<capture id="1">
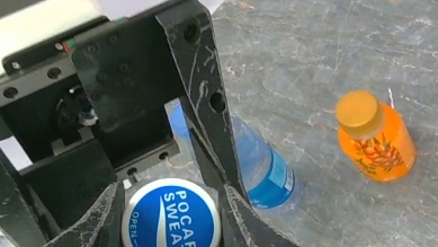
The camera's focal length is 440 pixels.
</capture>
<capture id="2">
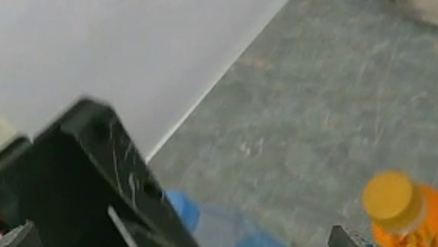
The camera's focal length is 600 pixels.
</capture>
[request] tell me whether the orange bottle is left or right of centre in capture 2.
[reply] Right
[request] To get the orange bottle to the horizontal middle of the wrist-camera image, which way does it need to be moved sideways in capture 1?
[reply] Left
